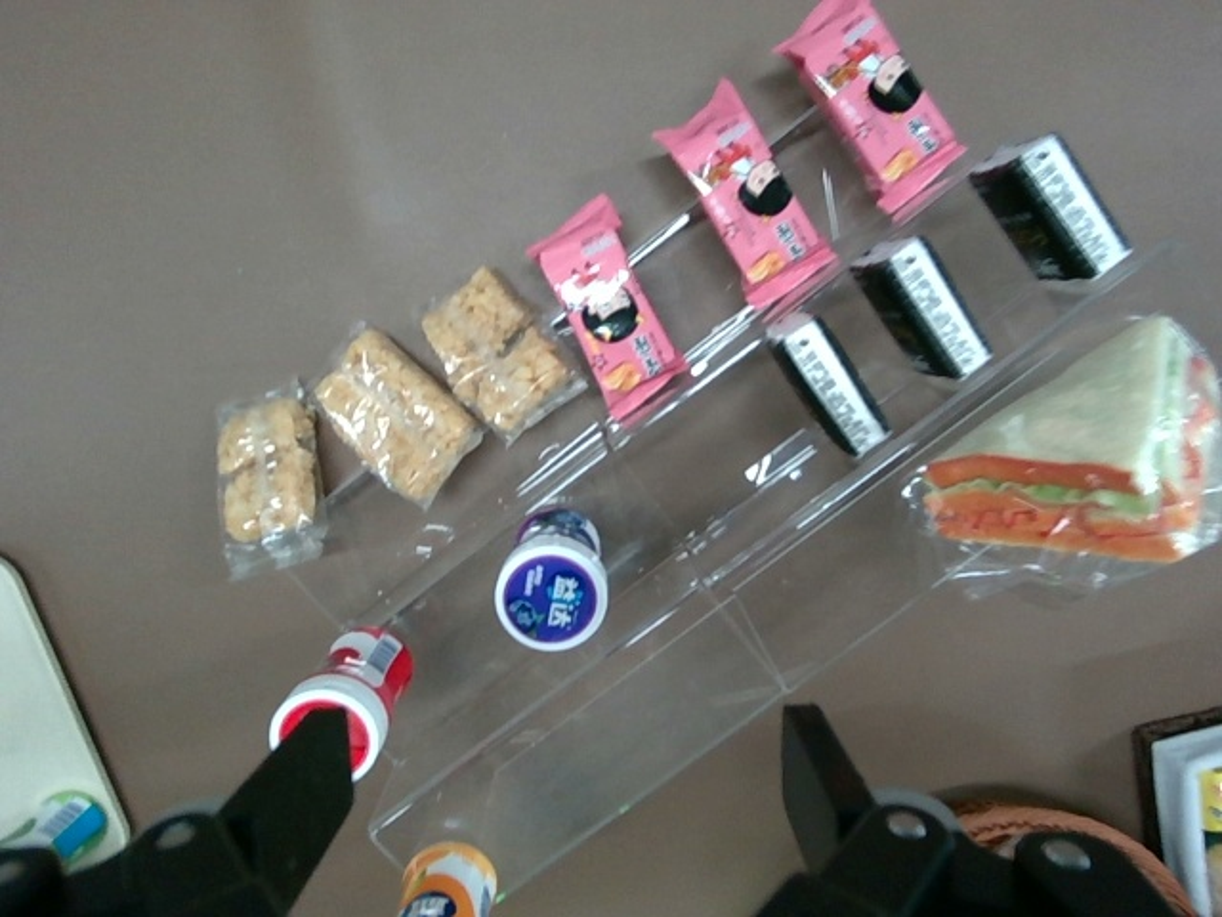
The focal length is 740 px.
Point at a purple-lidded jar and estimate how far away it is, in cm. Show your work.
Position in the image: (554, 577)
Edge pixels: (499, 579), (606, 579)
Apparent size = 606 - 499 = 107 px
Actual size ≈ 5.1 cm
Depth = focal length × actual size / apparent size = 740 × 5.1 / 107 = 35.3 cm
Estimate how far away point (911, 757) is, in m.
0.559
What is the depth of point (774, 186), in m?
0.421
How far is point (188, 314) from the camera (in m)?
0.493
